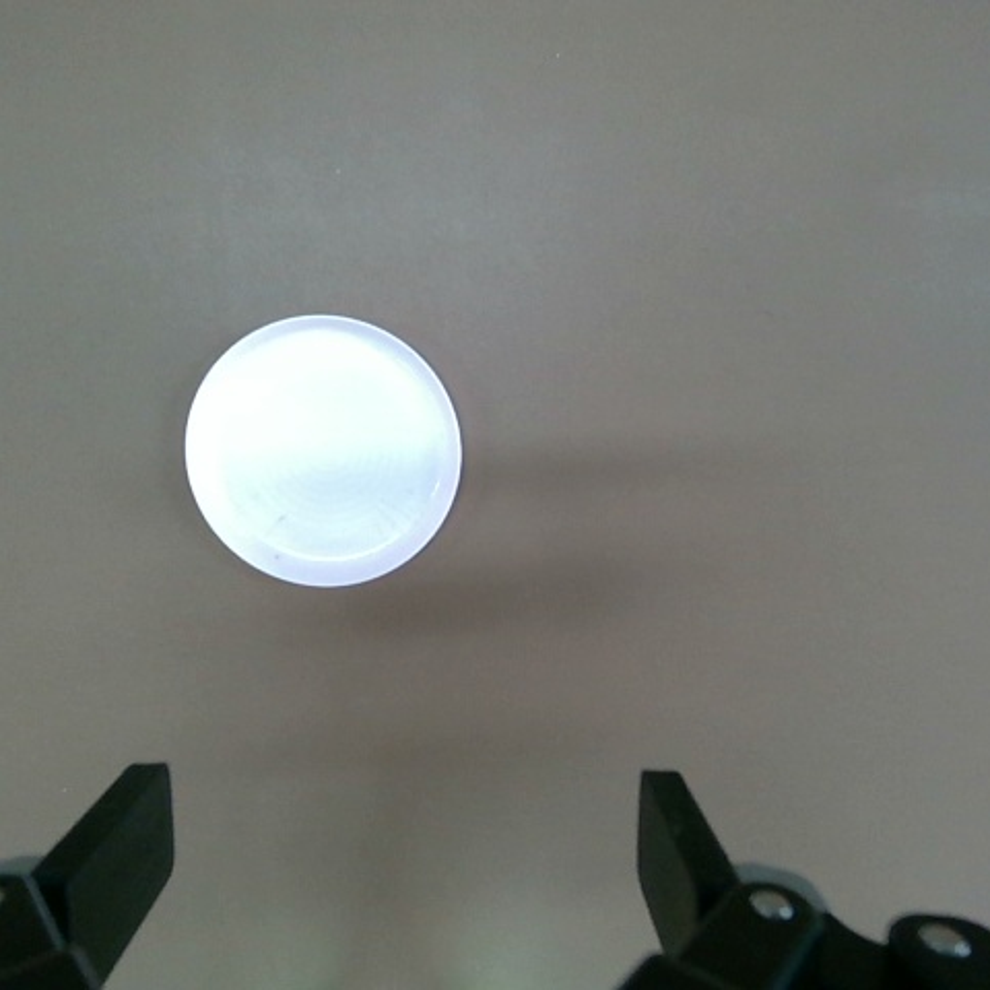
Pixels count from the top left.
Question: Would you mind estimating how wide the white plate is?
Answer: roughly 18.7 cm

